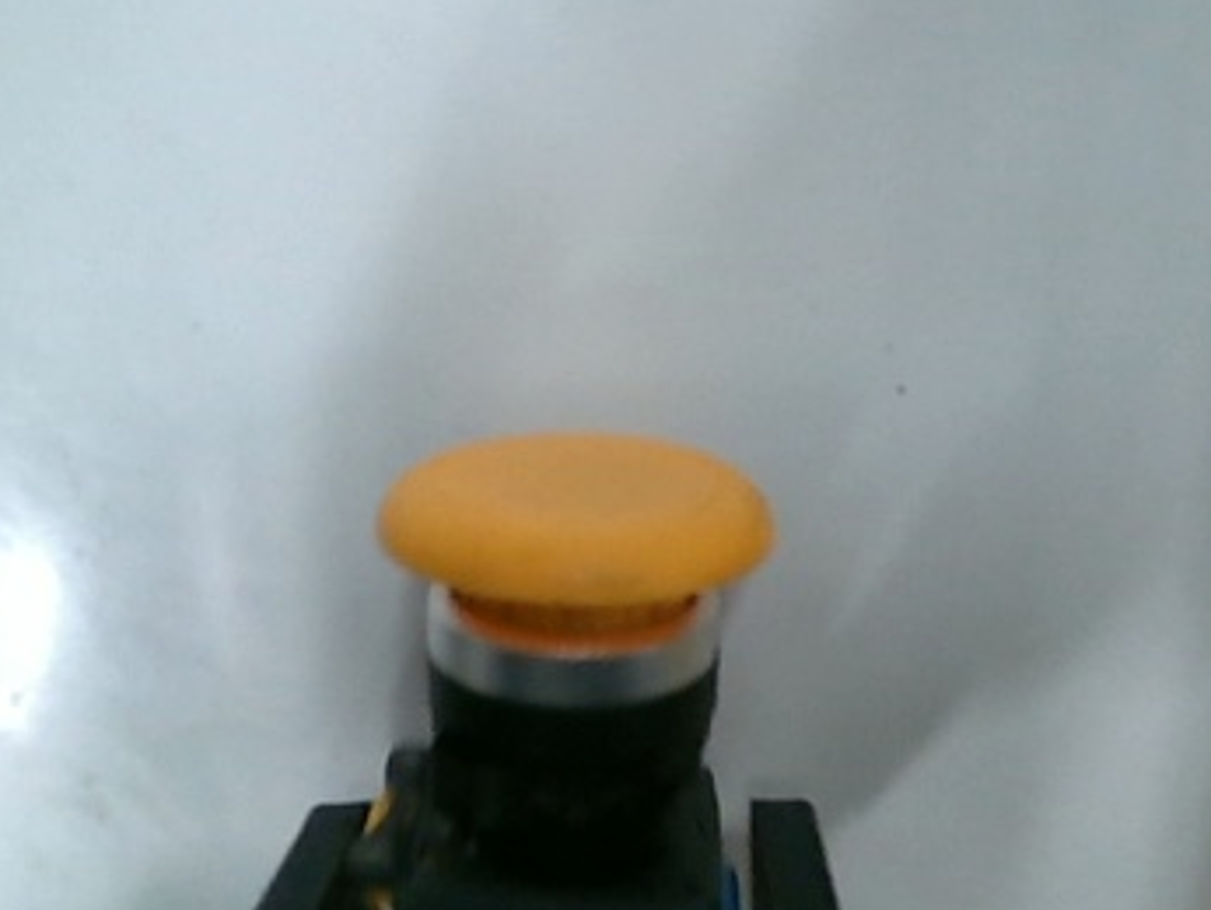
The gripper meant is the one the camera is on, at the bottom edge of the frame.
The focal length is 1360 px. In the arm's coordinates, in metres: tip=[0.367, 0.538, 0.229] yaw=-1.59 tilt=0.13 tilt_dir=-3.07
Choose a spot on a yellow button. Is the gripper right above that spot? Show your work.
Yellow button: pixel (582, 526)
Spot straight below the gripper: (559, 869)
Offset right in the image ~ 0.004 m
Offset up in the image ~ 0.051 m
Image right, in the arm's axes = (cos(yaw), sin(yaw)) = (cos(-1.59), sin(-1.59)) = (-0.019, -1.000)
Image up, in the arm's axes = (-sin(yaw), cos(yaw)) = (1.000, -0.019)
Move = offset right * image right + offset up * image up = 0.004 * (-0.019, -1.000) + 0.051 * (1.000, -0.019) = (0.051, -0.005) m
Target = tip + move = (0.367, 0.538) + (0.051, -0.005) = (0.418, 0.533) m
Distance to move = sqrt(0.051**2 + (-0.005)**2) = 0.051 m
Lined up (within 0.02 m)? 0.051 >= 0.02, so no
